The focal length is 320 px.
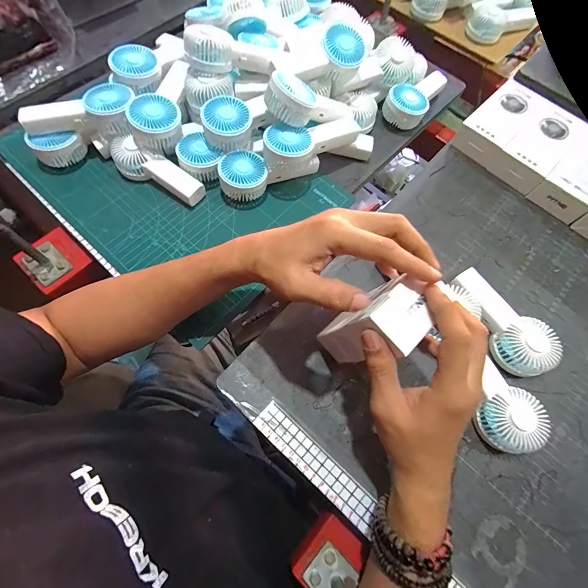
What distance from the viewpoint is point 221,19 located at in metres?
0.461

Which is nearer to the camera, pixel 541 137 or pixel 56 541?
pixel 56 541

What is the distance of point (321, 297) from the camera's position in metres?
0.237

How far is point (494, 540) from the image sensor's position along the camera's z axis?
31.7 centimetres

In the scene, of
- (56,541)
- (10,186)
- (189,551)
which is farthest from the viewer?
(10,186)

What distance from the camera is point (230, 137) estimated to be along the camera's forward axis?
1.351ft

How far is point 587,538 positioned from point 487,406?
0.497 ft

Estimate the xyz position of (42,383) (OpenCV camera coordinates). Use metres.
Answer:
(-0.231, 0.082, 0.295)

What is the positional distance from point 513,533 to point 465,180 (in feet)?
1.460

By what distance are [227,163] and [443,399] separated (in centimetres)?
37.3

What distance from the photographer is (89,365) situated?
365 mm

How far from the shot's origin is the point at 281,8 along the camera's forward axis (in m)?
0.528

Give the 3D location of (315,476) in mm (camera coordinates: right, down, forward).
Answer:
(22, 187, 330)

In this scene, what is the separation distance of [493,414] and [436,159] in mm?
375

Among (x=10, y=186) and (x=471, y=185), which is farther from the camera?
(x=10, y=186)

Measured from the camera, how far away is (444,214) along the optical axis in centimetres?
46.2

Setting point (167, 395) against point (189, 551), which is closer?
point (189, 551)

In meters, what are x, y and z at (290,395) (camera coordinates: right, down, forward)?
(-0.004, 0.113, 0.360)

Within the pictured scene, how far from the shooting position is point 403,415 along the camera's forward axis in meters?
0.252

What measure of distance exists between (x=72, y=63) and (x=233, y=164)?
384 mm

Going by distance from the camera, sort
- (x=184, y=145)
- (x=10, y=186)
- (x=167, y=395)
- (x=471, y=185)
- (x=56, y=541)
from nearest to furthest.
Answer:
(x=56, y=541), (x=184, y=145), (x=471, y=185), (x=167, y=395), (x=10, y=186)

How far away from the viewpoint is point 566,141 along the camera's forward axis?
473 millimetres

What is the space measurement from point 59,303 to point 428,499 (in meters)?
0.401
